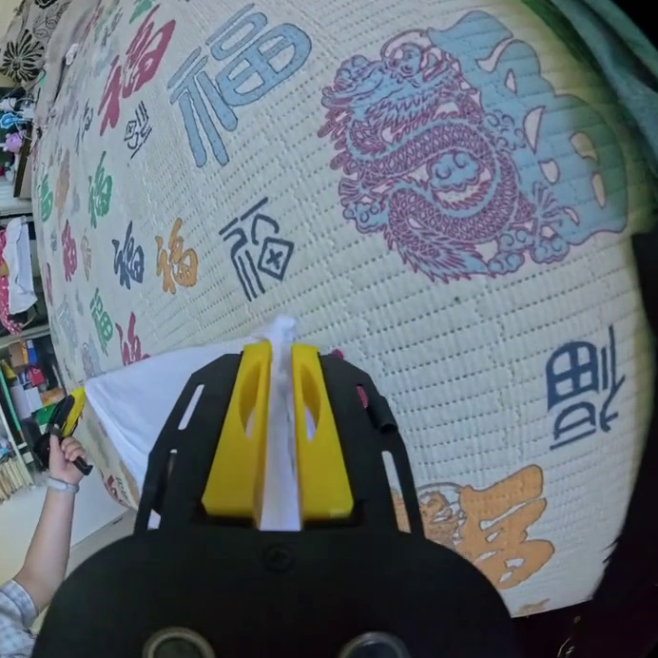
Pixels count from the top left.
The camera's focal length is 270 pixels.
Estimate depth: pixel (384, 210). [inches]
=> Approximately 5.5 in.
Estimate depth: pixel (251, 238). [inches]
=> Approximately 7.0 in.
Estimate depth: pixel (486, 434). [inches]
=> Approximately 5.5 in.
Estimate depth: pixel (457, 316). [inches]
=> Approximately 5.4 in.
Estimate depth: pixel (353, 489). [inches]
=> Approximately 2.4 in.
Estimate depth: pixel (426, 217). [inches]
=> Approximately 5.2 in.
